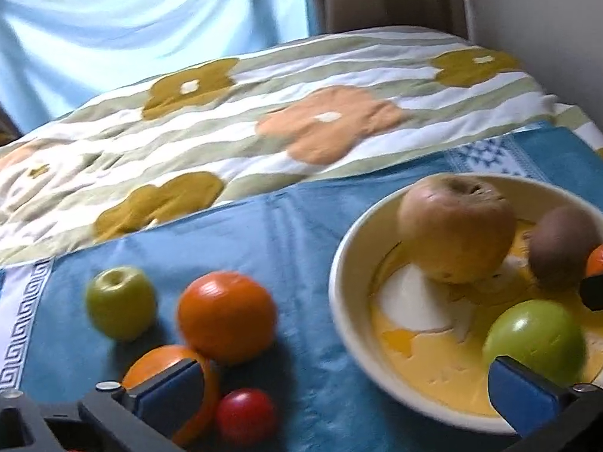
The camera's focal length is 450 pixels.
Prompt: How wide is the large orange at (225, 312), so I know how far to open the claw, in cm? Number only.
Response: 6.0

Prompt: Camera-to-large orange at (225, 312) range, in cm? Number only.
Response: 24.2

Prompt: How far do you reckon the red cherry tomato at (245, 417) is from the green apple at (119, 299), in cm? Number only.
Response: 12.0

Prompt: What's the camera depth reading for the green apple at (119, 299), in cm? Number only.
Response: 26.4

